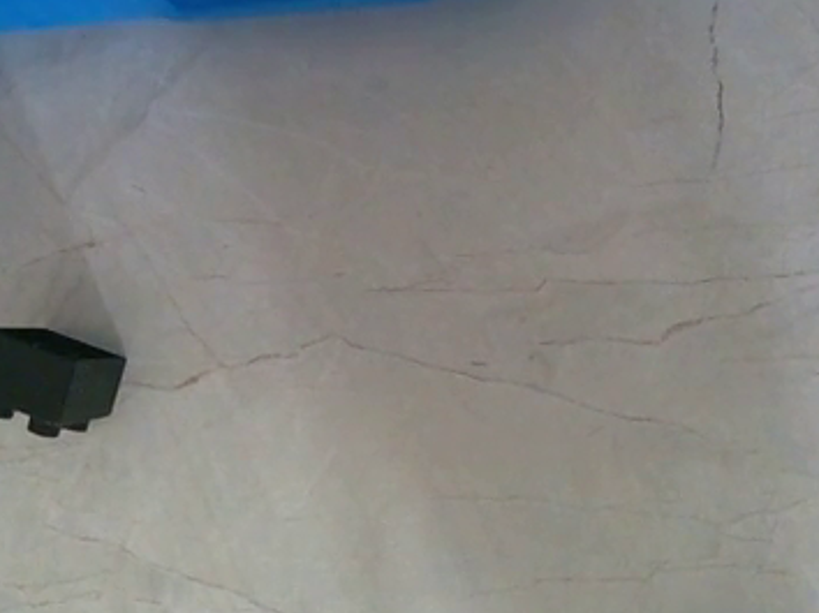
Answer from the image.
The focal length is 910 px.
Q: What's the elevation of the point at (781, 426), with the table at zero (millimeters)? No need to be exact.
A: Its height is 0 millimetres.
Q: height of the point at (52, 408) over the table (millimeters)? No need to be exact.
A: Its height is 31 millimetres.
